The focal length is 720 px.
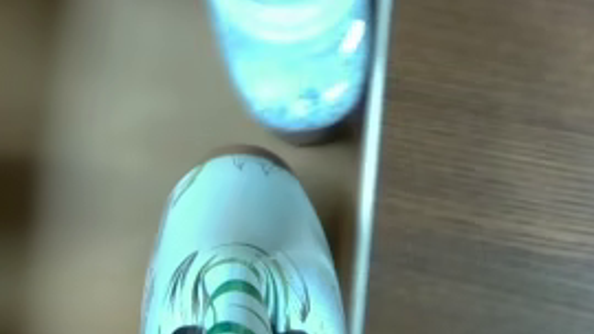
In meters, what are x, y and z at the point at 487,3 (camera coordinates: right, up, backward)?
(0.082, 0.071, -0.308)

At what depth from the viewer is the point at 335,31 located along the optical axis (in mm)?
182

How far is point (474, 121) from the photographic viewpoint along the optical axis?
0.308 m

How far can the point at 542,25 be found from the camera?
0.308 metres

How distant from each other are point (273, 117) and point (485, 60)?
136mm

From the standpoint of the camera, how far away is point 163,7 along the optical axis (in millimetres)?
308

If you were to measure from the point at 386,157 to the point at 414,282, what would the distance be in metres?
0.054

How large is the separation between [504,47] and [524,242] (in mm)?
83

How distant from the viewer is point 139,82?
12.15 inches

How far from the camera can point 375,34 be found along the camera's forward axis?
209 mm

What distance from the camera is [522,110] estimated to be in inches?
12.13

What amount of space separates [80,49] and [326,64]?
159 millimetres

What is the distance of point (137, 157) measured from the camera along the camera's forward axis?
30.9 centimetres

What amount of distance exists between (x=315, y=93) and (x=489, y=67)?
0.445 ft

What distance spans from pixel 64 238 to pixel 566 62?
22.8 cm

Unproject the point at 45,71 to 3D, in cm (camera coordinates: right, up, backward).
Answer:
(-11.2, 4.3, -30.9)

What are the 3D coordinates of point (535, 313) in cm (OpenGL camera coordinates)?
(9.9, -6.0, -30.8)

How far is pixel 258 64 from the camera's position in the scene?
0.191 metres
